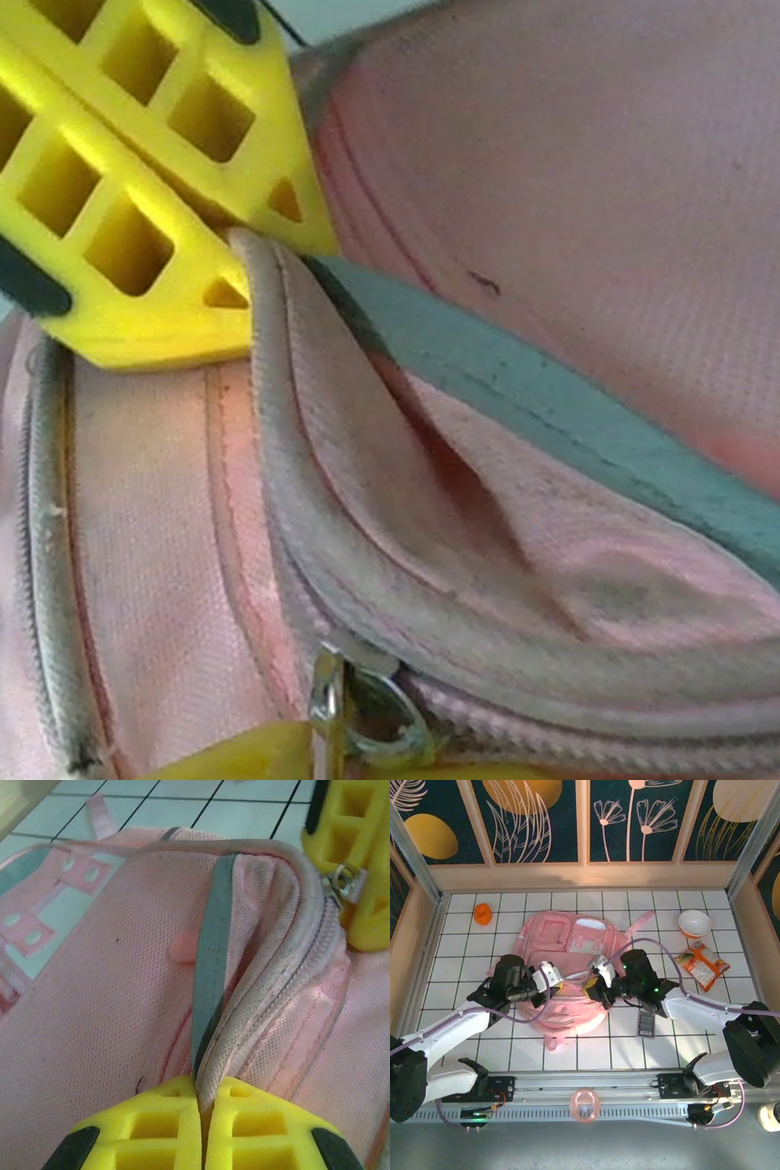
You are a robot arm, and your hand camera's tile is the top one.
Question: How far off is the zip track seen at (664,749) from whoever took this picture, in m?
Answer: Roughly 0.079 meters.

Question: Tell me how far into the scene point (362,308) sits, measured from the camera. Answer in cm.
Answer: Roughly 11.3 centimeters.

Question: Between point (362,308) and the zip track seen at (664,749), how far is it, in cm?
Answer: Roughly 6.1 centimeters.

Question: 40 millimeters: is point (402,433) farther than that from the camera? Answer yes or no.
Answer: Yes.

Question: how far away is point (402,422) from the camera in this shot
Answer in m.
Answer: Roughly 0.100 meters.

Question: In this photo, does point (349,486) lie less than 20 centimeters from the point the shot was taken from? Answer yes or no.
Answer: Yes.

